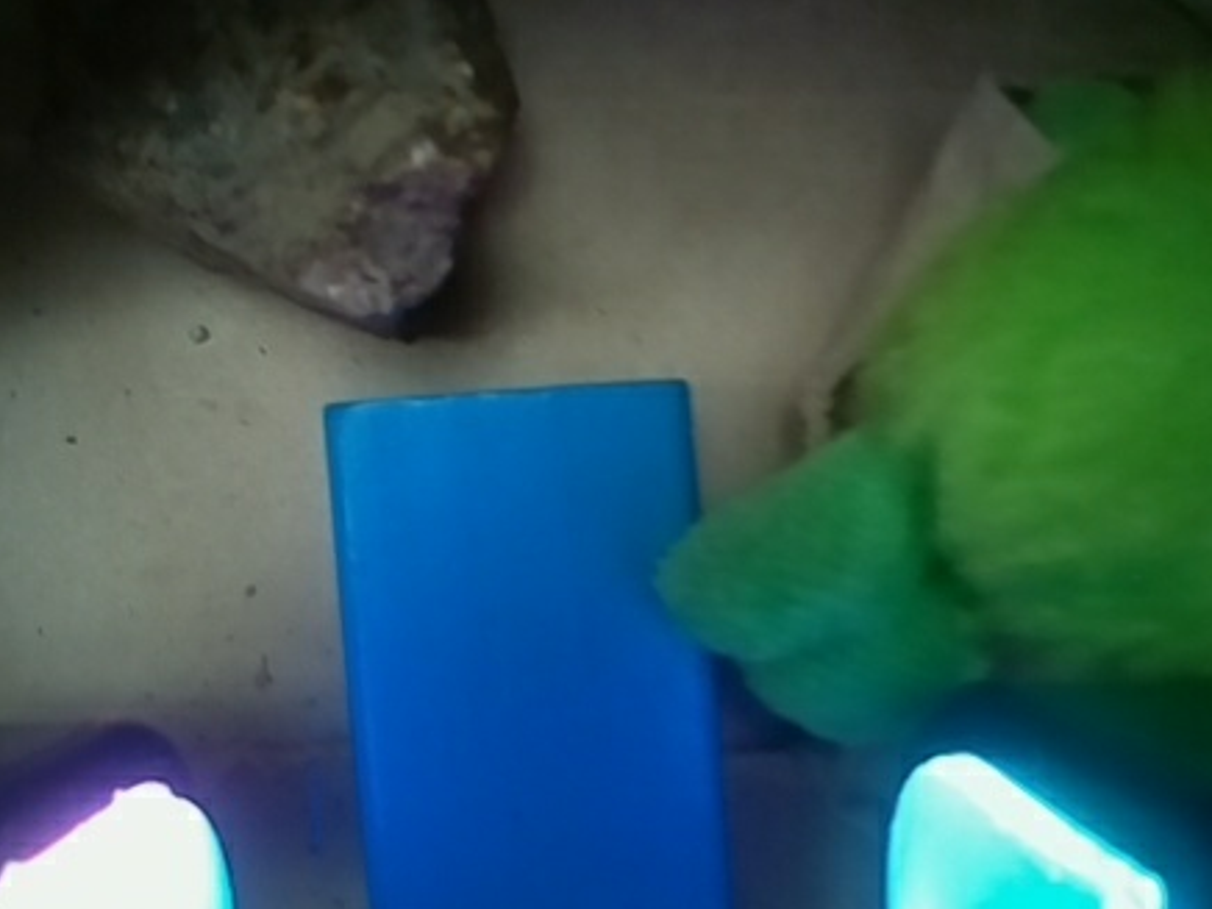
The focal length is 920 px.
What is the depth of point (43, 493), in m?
0.088
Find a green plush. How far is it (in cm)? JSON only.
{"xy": [1152, 443], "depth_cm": 5.2}
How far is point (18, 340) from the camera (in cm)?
8.9
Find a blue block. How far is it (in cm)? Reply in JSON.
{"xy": [532, 707], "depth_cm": 7.5}
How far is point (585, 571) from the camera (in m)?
0.076
